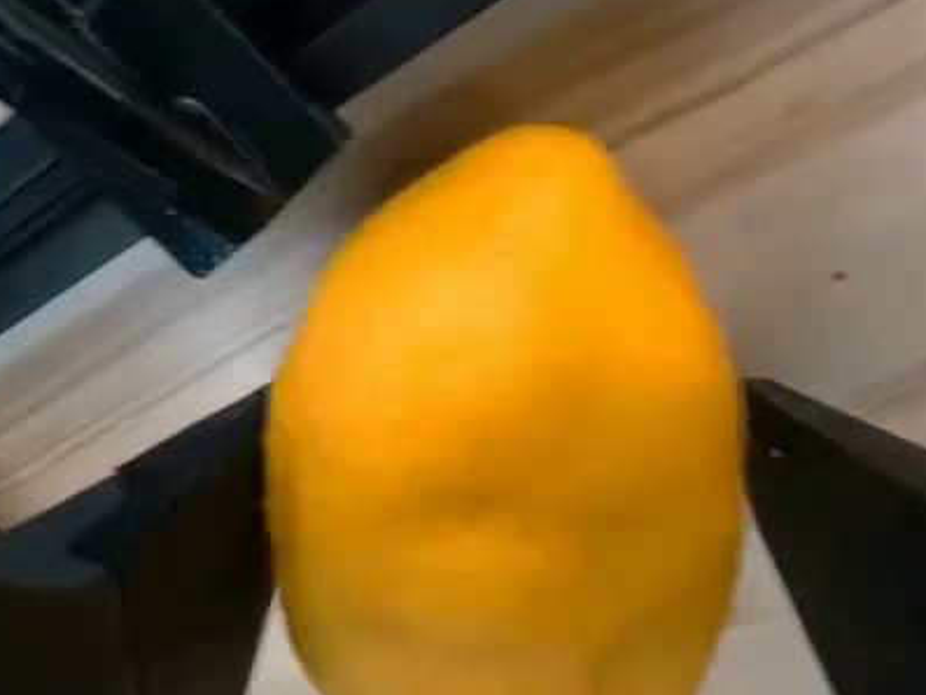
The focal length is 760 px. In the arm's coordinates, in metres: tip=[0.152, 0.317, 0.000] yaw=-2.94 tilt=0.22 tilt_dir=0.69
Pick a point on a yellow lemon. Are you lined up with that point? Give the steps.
Yellow lemon: at (504, 420)
Where the gripper would land: (531, 417)
Offset right in the picture: about 0.001 m
Offset up in the picture: about 0.025 m
Picture right, in the arm's axes = (cos(yaw), sin(yaw)) = (cos(-2.94), sin(-2.94)) = (-0.980, -0.200)
Picture up, in the arm's axes = (-sin(yaw), cos(yaw)) = (0.200, -0.980)
Move = offset right * picture right + offset up * picture up = 0.001 * (-0.980, -0.200) + 0.025 * (0.200, -0.980) = (0.004, -0.025) m
New position = tip + move = (0.152, 0.317) + (0.004, -0.025) = (0.156, 0.292) m
Distance to move = sqrt(0.004^2 + (-0.025)^2) = 0.025 m
Lined up (within 0.02 m)? 0.025 >= 0.02, so no
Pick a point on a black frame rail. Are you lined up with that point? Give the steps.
Black frame rail: at (110, 47)
Where the gripper would land: (531, 417)
Offset right in the picture: about -0.038 m
Offset up in the picture: about 0.056 m
Picture right, in the arm's axes = (cos(yaw), sin(yaw)) = (cos(-2.94), sin(-2.94)) = (-0.980, -0.200)
Picture up, in the arm's axes = (-sin(yaw), cos(yaw)) = (0.200, -0.980)
Move = offset right * picture right + offset up * picture up = -0.038 * (-0.980, -0.200) + 0.056 * (0.200, -0.980) = (0.048, -0.047) m
New position = tip + move = (0.152, 0.317) + (0.048, -0.047) = (0.200, 0.270) m
Distance to move = sqrt(0.048^2 + (-0.047)^2) = 0.067 m
Lined up (within 0.02 m)? 0.067 >= 0.02, so no
